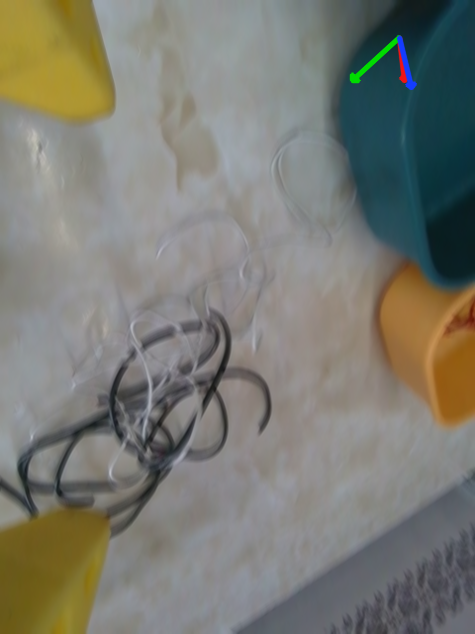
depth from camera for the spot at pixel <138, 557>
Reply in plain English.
0.338 m from the camera.

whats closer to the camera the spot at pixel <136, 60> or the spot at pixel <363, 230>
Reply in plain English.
It looks like the spot at pixel <136, 60> is nearer.

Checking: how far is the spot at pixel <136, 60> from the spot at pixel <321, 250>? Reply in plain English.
0.158 m or so.

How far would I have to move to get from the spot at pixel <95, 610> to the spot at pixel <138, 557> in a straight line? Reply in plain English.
I get 0.068 m.

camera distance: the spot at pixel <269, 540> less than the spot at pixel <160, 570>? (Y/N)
N

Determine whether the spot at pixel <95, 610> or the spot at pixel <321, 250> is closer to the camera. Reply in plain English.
The spot at pixel <321, 250> is the nearer one.

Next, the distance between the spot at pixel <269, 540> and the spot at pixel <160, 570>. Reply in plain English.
I get 0.129 m.

